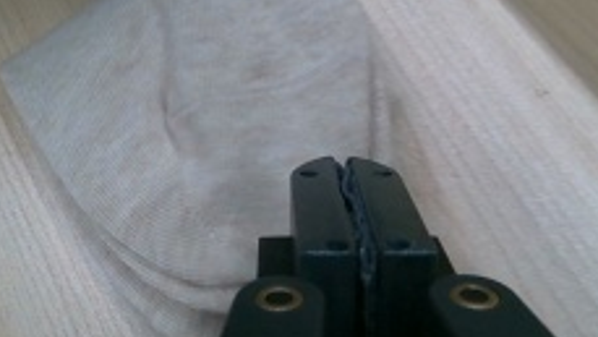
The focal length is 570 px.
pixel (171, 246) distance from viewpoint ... 4.4 inches
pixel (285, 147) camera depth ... 4.3 inches
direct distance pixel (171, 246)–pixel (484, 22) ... 3.9 inches
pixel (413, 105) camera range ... 5.6 inches
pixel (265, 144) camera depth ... 4.3 inches
